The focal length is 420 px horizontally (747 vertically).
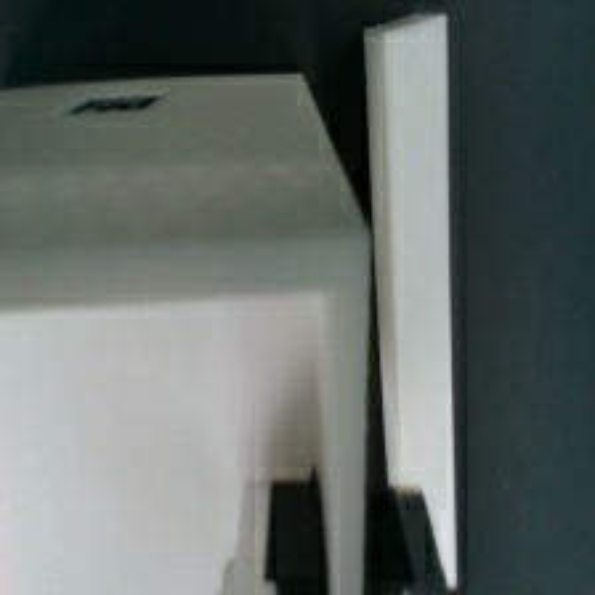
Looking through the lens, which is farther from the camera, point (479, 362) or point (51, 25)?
point (479, 362)

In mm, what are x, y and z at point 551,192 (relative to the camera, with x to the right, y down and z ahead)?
(107, -24, 181)

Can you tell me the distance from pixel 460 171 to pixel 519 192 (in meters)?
0.027

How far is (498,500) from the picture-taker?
21.0 centimetres

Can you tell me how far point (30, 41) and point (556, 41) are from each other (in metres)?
0.203

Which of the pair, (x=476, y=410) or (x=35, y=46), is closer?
(x=35, y=46)

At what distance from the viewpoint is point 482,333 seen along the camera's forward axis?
0.628 ft

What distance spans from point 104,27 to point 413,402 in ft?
0.460

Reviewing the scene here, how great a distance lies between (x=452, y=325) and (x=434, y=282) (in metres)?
0.043

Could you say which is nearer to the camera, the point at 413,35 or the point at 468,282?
the point at 413,35

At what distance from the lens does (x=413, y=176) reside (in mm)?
145

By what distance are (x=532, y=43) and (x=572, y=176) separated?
3.9 centimetres

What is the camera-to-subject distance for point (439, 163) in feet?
0.475

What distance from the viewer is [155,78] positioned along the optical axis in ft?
0.526

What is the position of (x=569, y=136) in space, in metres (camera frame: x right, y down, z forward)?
(0.113, -0.037, 0.177)

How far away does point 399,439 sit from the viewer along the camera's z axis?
0.166 metres

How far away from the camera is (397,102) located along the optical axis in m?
0.140

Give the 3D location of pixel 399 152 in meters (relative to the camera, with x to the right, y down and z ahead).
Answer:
(0.034, -0.027, 0.144)

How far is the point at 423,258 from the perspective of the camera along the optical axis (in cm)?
15.1

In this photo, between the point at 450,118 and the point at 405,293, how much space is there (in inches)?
1.94

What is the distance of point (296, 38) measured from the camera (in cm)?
16.1
